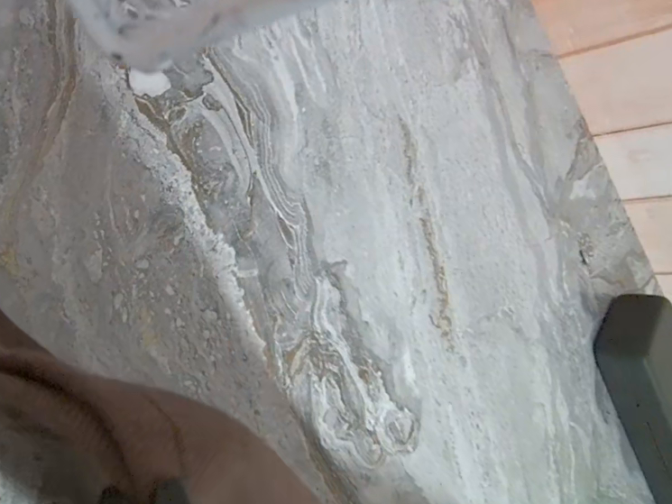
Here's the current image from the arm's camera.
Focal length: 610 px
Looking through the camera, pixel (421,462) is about 35.7 centimetres away.
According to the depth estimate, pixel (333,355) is 30.9 centimetres from the camera.
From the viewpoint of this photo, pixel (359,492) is 32.0 centimetres away.
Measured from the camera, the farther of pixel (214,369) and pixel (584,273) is pixel (584,273).
